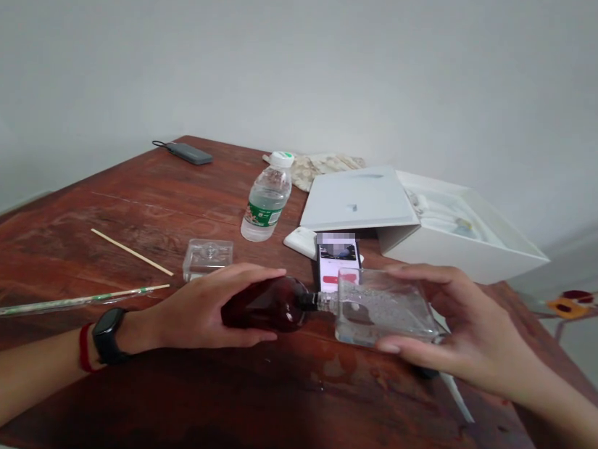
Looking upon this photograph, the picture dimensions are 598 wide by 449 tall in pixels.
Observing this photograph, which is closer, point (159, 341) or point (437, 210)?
point (159, 341)

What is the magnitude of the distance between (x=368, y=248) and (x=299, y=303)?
327mm

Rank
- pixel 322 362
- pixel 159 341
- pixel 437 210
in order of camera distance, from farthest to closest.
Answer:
pixel 437 210 → pixel 322 362 → pixel 159 341

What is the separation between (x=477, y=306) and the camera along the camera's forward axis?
0.194 meters

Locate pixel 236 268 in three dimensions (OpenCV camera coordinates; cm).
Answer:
(-7.2, 6.7, 24.9)

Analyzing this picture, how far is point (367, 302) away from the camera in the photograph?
0.835 ft

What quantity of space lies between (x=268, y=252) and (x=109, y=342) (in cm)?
27.9

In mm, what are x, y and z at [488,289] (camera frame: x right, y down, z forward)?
(353, 165, 512)

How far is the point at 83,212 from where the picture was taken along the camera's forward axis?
1.186 ft

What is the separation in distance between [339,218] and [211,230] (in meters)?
0.265

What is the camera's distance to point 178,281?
0.319 meters

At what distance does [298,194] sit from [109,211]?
447 mm

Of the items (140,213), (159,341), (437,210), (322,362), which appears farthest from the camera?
(437,210)

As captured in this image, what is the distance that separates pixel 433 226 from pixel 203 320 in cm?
52.7

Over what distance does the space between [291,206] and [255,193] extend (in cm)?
22.8

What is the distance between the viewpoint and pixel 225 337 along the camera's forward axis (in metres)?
0.214

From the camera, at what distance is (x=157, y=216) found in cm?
41.5

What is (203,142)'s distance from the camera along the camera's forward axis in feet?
2.554

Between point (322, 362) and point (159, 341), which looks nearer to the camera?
point (159, 341)

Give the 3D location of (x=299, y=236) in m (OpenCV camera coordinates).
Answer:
(-0.002, 0.030, 0.455)

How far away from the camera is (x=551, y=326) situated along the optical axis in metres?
1.263

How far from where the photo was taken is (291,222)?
52.0 centimetres

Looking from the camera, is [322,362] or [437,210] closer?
[322,362]
